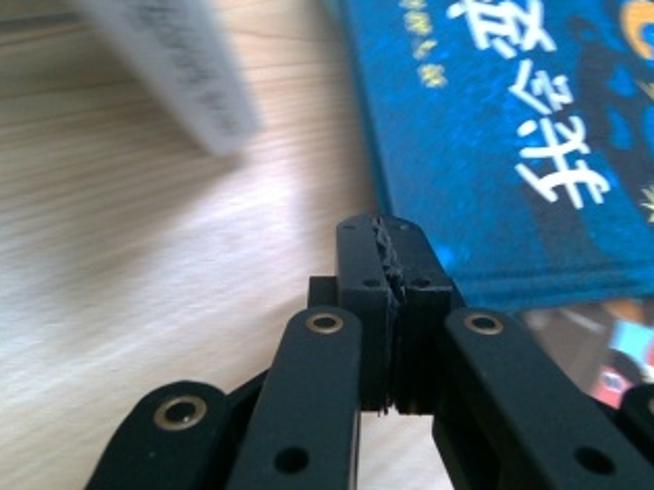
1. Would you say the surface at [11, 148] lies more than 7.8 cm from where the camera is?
yes
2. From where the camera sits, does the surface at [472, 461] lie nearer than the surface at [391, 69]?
yes
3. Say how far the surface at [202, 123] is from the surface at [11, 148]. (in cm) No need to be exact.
5 cm
